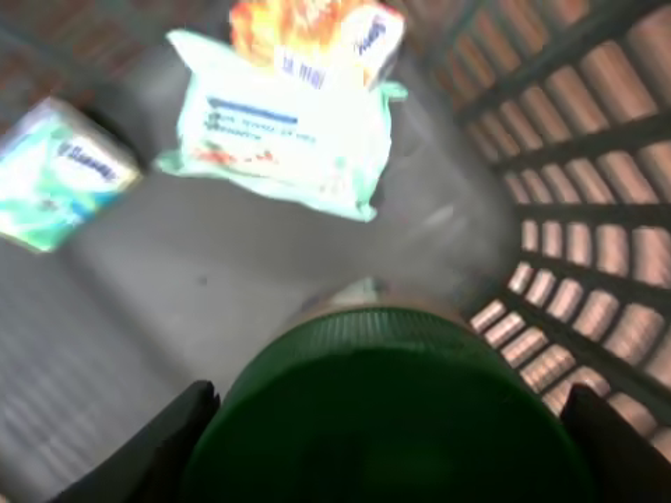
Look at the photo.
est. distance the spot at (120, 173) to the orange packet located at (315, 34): 12 cm
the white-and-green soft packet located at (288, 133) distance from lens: 24 cm
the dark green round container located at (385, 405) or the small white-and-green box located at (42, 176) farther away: the small white-and-green box
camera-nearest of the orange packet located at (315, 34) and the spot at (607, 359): the spot at (607, 359)
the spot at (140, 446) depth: 7 cm
